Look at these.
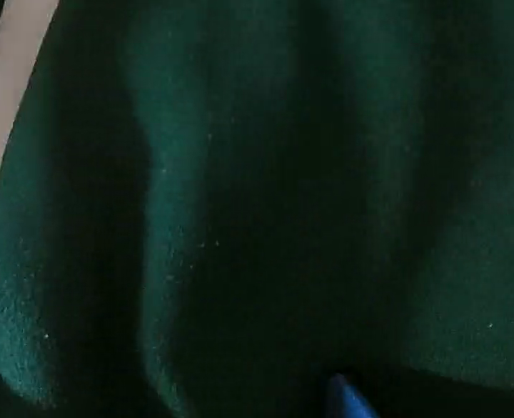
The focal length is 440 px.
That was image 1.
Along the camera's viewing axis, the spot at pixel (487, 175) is 4 inches out.
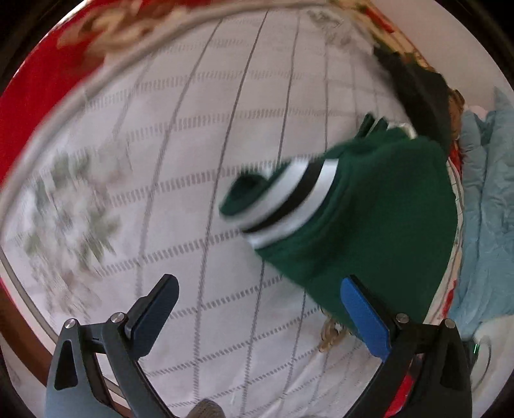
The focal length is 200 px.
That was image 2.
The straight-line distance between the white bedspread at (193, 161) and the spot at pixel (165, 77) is 5 inches.
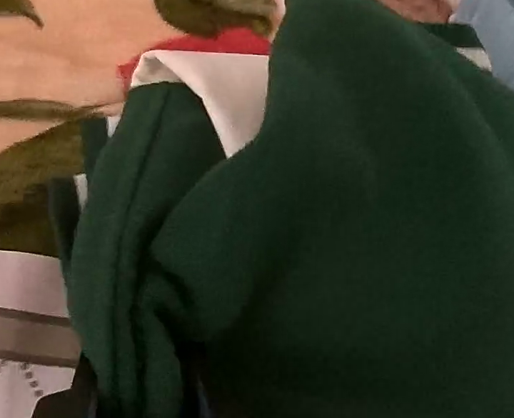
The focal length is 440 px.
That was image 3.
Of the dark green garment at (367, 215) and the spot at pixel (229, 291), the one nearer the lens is the spot at pixel (229, 291).
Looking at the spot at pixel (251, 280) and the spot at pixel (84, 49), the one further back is the spot at pixel (84, 49).
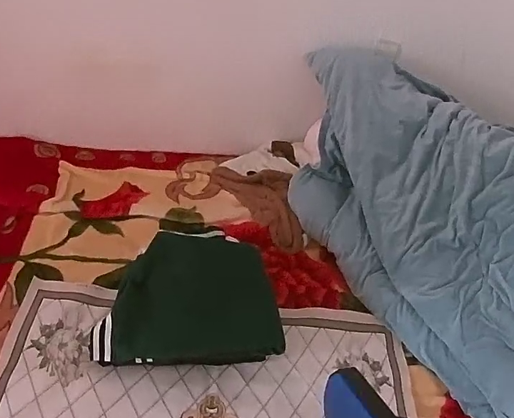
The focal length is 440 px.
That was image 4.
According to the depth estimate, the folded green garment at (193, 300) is 38 inches from the camera.
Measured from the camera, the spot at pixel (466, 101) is 64 inches away.
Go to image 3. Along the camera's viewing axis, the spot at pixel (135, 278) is 4 inches out.
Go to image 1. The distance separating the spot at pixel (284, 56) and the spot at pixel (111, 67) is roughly 2 inches.
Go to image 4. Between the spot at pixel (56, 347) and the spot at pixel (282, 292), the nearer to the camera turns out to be the spot at pixel (56, 347).
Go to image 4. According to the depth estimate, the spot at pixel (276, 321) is 39 inches from the camera.
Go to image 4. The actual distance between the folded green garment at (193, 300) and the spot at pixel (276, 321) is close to 8 inches.
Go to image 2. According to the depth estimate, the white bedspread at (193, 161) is 8 inches from the camera.
